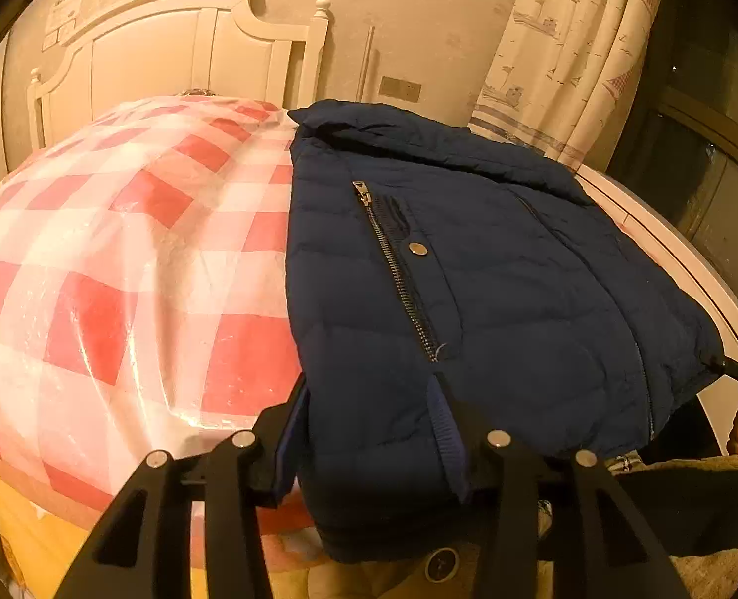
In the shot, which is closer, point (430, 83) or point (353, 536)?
point (353, 536)

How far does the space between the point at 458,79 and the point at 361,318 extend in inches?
57.15

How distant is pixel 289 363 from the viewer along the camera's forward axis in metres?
0.134

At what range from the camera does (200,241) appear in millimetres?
184

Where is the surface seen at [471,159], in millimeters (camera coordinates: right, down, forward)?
(136, -189, 363)

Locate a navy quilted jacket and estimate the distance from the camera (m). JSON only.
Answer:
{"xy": [497, 299], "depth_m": 0.184}

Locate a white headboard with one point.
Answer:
(185, 57)

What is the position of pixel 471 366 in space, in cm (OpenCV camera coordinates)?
(5.1, 3.3, 14.4)

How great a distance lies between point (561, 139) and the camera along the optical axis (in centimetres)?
66.3

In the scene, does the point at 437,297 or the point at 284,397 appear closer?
the point at 284,397

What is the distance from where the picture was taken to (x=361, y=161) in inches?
12.95

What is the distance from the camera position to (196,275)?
16.0cm

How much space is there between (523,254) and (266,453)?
240mm

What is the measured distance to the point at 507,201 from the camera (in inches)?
12.50

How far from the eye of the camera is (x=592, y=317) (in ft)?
0.617

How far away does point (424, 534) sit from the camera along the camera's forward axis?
9.1 centimetres

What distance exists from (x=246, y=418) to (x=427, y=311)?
0.105m

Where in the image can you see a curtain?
(571, 66)

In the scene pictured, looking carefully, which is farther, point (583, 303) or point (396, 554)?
point (583, 303)

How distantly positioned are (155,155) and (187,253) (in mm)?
157
